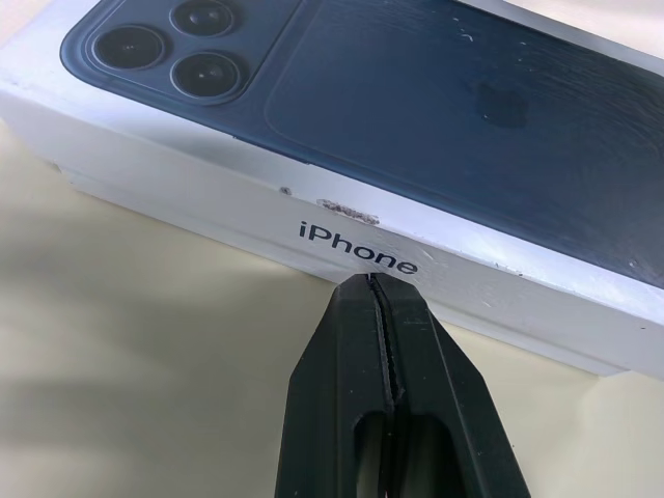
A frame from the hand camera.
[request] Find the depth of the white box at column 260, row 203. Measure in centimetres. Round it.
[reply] Roughly 9 centimetres from the viewpoint.
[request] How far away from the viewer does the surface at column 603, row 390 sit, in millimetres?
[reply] I'd estimate 123 millimetres.
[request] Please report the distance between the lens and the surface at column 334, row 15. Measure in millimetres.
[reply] It's about 104 millimetres away.
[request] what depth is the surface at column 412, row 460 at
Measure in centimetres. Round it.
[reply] About 6 centimetres.
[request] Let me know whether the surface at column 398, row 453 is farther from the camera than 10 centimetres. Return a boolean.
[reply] false
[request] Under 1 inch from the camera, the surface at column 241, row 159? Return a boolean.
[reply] false
